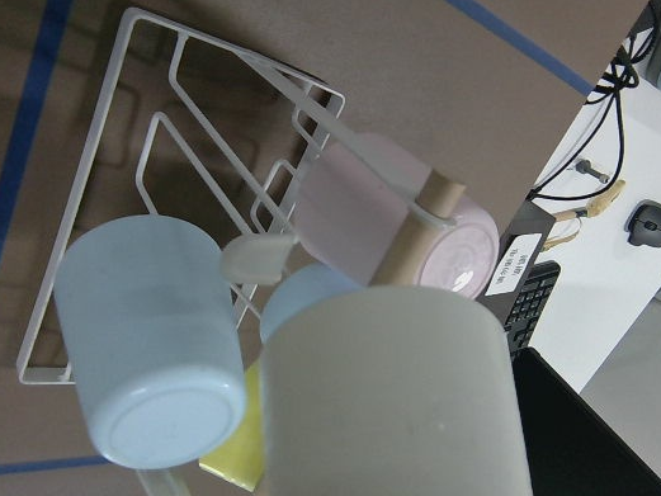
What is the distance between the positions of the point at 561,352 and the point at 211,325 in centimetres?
91.1

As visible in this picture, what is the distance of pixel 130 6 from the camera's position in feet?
0.94

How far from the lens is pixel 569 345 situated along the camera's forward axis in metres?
1.00

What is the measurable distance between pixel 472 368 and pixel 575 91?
0.42 m

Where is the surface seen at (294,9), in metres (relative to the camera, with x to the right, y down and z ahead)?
(-0.019, -0.131, 0.326)

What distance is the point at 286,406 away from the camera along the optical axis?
0.14 metres

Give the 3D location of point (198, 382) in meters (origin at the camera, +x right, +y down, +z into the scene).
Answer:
(-0.048, 0.049, 0.213)

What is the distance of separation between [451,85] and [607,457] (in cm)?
37.9

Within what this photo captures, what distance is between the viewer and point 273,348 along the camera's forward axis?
0.15 meters

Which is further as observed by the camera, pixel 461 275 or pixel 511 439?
pixel 461 275

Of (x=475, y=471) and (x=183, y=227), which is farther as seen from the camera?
(x=183, y=227)

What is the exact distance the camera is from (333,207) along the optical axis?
0.28m

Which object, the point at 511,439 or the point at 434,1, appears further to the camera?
the point at 434,1

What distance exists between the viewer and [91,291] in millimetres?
229

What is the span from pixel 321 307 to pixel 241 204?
0.25 m

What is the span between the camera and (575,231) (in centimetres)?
79.6

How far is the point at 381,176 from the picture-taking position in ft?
0.73

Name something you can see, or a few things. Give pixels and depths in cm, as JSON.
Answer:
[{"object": "bare wood peg", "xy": [437, 201], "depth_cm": 20.4}, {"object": "rack", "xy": [155, 99], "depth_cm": 31.3}, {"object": "cream cup", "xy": [396, 429], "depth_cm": 11.9}]
